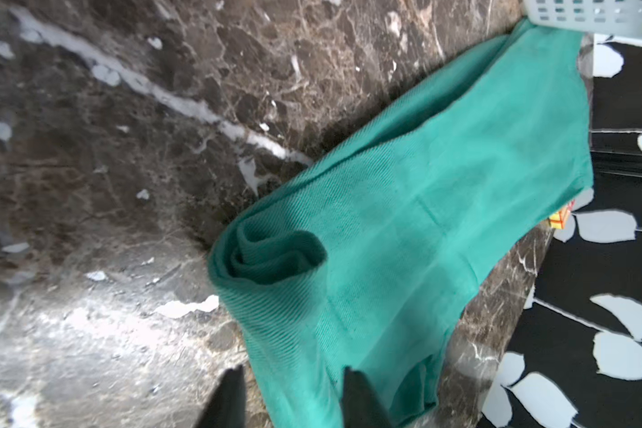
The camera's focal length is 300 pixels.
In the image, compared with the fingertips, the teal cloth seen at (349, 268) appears higher.
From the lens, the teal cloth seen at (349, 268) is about 18.8 cm away.
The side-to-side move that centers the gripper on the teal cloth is 2.9 cm to the right.
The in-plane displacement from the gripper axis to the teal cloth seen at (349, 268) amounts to 2.9 cm to the right and 2.5 cm down.
